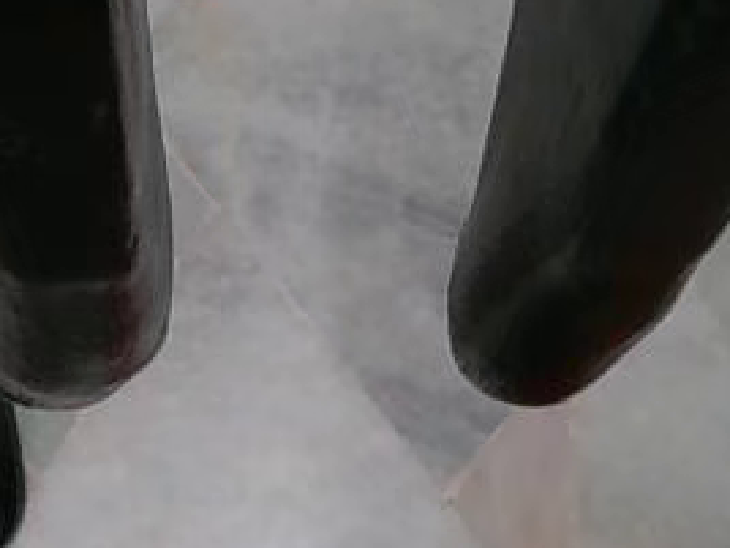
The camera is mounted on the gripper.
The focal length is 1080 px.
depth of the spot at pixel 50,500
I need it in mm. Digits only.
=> 574
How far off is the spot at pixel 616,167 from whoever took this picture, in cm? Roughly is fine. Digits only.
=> 7
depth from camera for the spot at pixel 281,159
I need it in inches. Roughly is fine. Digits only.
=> 25
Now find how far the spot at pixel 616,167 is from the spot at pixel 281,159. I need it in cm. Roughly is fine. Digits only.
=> 58
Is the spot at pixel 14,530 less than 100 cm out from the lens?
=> yep
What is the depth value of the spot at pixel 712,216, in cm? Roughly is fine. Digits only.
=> 8
